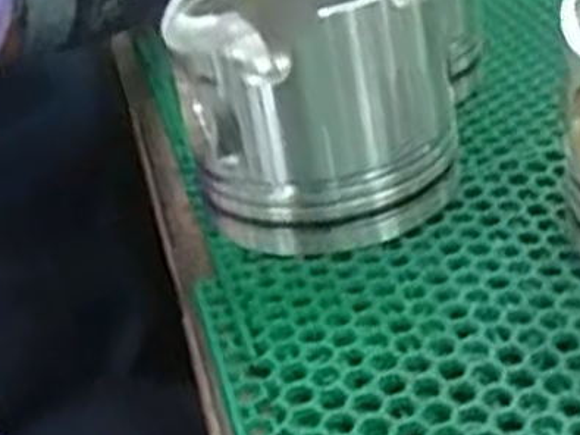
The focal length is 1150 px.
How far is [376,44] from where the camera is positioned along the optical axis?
1.396 feet

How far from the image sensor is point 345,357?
1.316ft

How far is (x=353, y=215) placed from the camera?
45.9 cm

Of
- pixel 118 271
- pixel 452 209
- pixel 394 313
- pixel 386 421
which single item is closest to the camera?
pixel 386 421

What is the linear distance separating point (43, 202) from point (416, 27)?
304 mm

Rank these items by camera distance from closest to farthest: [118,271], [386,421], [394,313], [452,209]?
[386,421] < [394,313] < [452,209] < [118,271]

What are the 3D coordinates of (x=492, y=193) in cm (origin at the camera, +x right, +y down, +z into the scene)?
(8.4, -1.0, 47.4)

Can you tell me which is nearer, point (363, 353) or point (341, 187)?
point (363, 353)

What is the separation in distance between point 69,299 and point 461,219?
312 mm

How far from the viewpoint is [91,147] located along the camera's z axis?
2.202 feet

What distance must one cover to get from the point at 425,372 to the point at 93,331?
36.2 cm

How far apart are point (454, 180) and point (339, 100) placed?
6.6cm

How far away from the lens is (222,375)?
419 mm

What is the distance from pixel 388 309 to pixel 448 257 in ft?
0.126

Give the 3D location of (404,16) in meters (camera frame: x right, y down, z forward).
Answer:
(0.042, -0.074, 0.423)

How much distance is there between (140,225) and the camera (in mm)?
686

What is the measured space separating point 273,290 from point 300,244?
0.028m

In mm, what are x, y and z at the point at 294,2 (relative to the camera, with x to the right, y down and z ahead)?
(2, -93, 499)

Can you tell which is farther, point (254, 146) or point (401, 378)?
point (254, 146)

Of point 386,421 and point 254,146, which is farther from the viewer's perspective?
point 254,146

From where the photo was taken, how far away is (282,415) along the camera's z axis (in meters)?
0.386

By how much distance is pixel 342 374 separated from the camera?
1.296ft

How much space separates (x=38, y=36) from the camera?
620 mm
